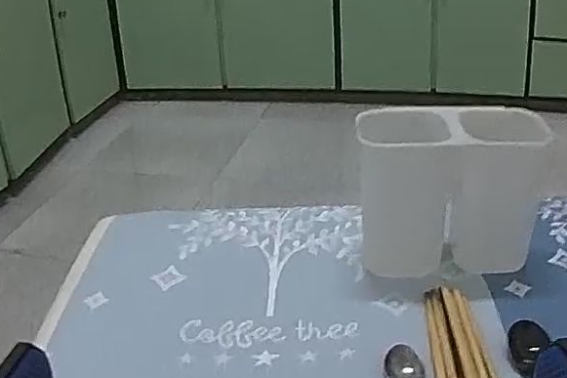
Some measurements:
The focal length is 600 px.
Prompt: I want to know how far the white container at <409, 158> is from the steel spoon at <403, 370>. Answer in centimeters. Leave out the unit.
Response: 15

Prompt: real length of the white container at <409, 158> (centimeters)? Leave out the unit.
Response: 14

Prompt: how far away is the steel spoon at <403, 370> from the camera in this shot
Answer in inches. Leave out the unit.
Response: 15

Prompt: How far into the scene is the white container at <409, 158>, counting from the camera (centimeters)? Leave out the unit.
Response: 43

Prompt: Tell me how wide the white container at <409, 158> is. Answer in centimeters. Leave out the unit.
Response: 7

